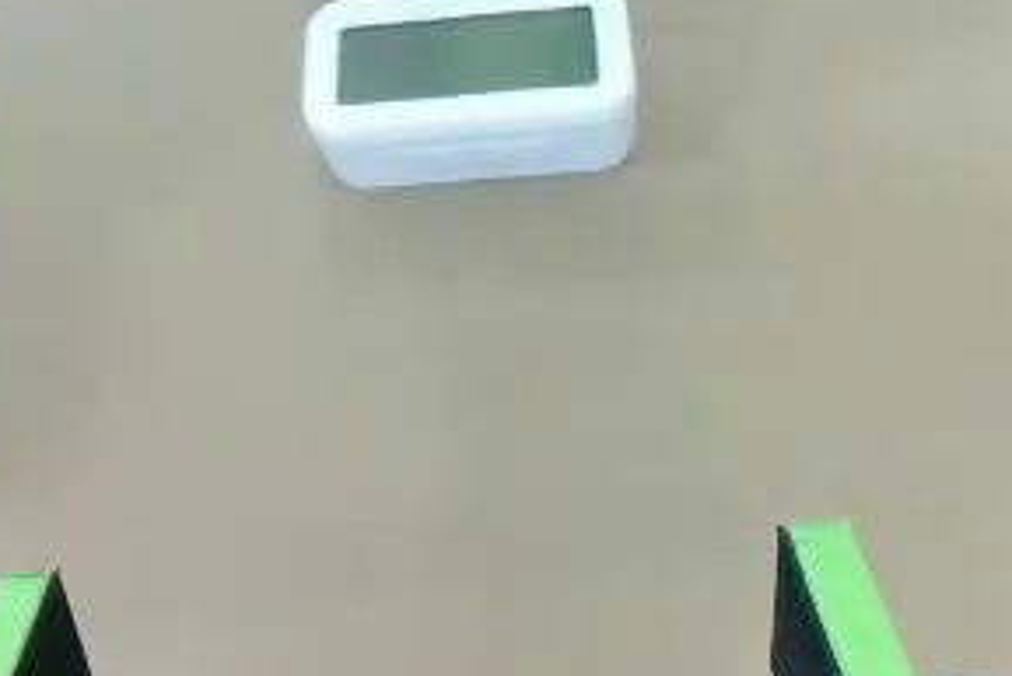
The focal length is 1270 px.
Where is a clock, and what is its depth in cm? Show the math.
Position in the image: (470, 85)
Endpoints: (306, 100), (631, 70)
Size in pixels = sqrt((631 - 306)**2 + (100 - 70)**2) = 326 px
Actual size ~ 13.3 cm
Distance = focal length * actual size / size in pixels = 1270 * 13.3 / 326 = 51.8 cm
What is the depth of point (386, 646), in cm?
46.6
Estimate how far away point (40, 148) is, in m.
0.595
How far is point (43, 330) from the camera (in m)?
0.550
